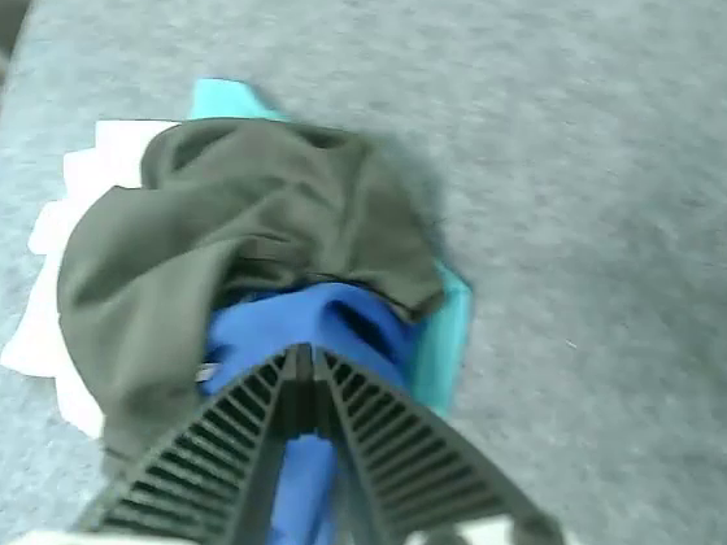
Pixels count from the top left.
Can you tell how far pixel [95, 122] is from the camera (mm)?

405 mm.

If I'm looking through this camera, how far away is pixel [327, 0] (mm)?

382 mm.

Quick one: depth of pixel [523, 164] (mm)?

328 mm.

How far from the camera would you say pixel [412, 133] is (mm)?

348 mm.

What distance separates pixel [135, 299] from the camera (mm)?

253 mm.

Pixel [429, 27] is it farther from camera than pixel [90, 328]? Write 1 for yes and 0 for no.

1

